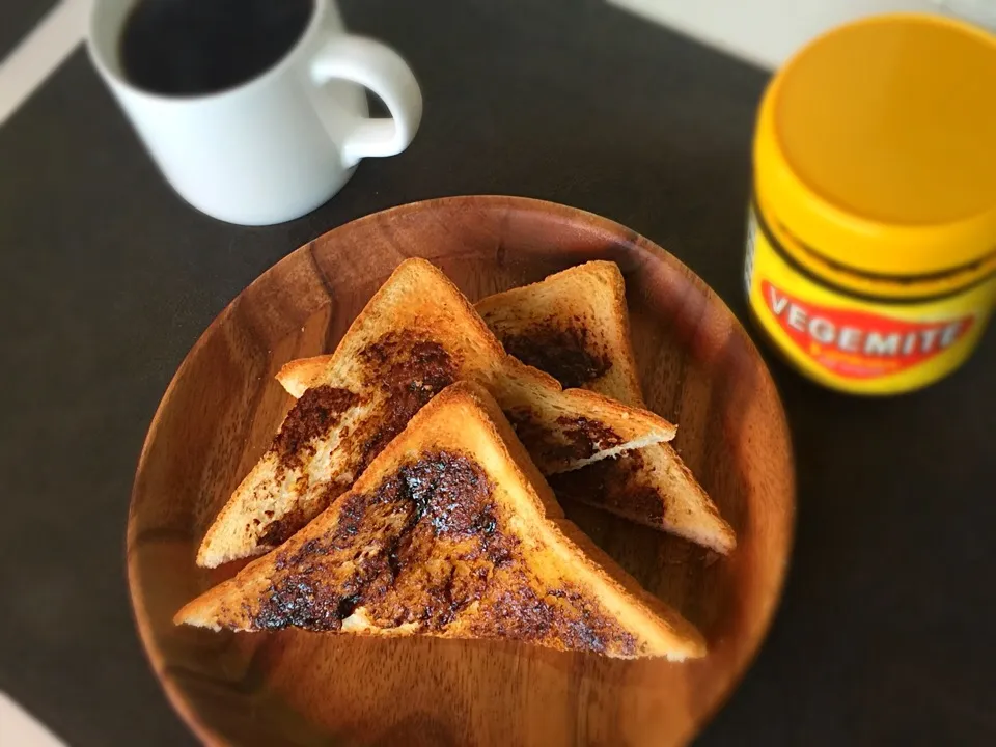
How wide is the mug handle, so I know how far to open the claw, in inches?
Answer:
~1.3 in
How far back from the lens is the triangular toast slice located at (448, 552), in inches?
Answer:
~18.4 in
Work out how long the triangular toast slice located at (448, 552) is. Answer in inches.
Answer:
~6.5 in
